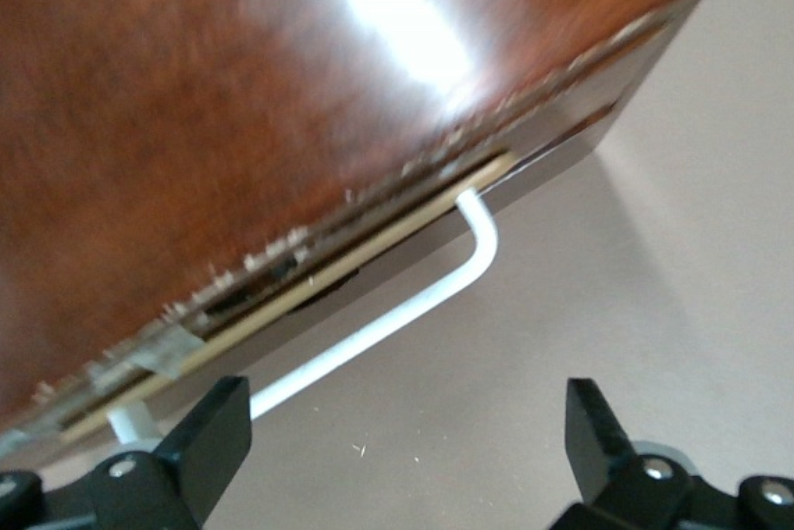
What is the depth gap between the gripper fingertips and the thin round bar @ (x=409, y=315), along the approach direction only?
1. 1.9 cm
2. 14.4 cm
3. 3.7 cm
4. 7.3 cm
3
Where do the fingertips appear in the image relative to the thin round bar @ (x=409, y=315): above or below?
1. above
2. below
2
